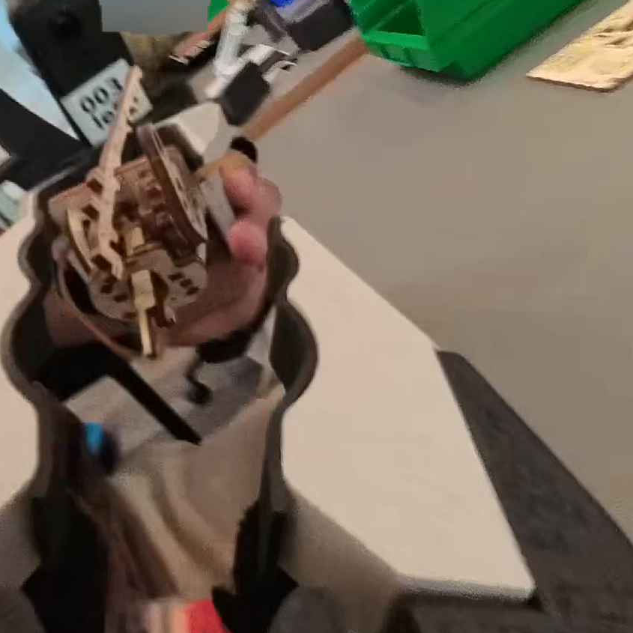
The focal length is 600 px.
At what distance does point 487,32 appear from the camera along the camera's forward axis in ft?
1.776

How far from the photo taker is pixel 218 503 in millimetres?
343

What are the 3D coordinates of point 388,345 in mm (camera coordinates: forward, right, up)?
(100, 10, -4)

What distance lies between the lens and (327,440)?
8.1cm

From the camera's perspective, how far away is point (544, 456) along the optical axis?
0.281 ft

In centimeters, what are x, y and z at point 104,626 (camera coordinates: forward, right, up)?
(31.0, -11.3, -16.4)

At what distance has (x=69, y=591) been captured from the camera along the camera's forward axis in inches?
11.96

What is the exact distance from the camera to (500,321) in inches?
12.77

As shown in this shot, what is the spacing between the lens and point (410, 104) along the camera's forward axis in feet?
1.999

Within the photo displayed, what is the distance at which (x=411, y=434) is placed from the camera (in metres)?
0.085

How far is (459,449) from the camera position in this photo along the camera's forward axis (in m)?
0.084

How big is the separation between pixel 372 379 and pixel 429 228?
1.126 feet

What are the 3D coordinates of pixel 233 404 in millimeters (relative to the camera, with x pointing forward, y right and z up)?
(402, -58, -59)
